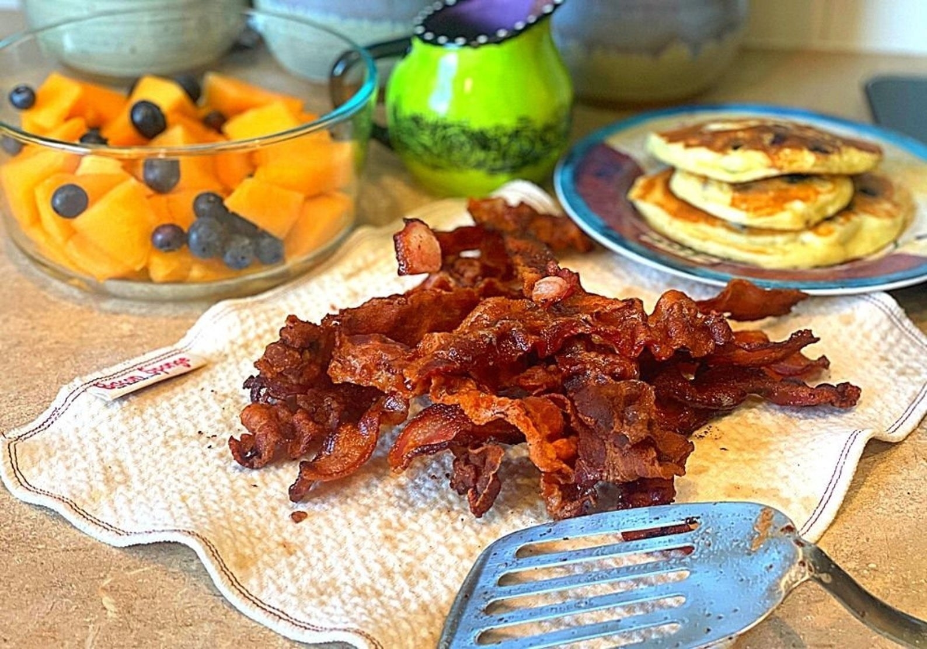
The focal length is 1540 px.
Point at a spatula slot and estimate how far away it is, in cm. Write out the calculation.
Location: (578, 589)
Opposite edges: (484, 609), (688, 572)
Size in pixels = √((688 − 484)² + (609 − 572)²) = 207 px
True size ≈ 7.7 cm
Depth = focal length × true size ÷ size in pixels = 1540 × 7.7 ÷ 207 = 57.3 cm
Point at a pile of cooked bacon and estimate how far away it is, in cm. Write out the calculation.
Location: (521, 371)
Opposite edges: (247, 380), (827, 362)
Size in pixels = √((827 − 247)² + (380 − 362)²) = 580 px
True size ≈ 23.9 cm
Depth = focal length × true size ÷ size in pixels = 1540 × 23.9 ÷ 580 = 63.5 cm
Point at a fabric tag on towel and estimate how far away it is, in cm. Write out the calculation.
Location: (145, 373)
Opposite edges: (88, 391), (202, 356)
Size in pixels = √((202 − 88)² + (391 − 356)²) = 119 px
True size ≈ 5.2 cm
Depth = focal length × true size ÷ size in pixels = 1540 × 5.2 ÷ 119 = 67.3 cm
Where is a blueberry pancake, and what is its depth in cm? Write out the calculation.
Location: (780, 247)
Opposite edges: (644, 219), (903, 227)
Size in pixels = √((903 − 644)² + (227 − 219)²) = 259 px
True size ≈ 12.7 cm
Depth = focal length × true size ÷ size in pixels = 1540 × 12.7 ÷ 259 = 75.5 cm
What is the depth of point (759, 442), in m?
0.643
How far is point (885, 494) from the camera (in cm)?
62.8
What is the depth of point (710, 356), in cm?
65.4
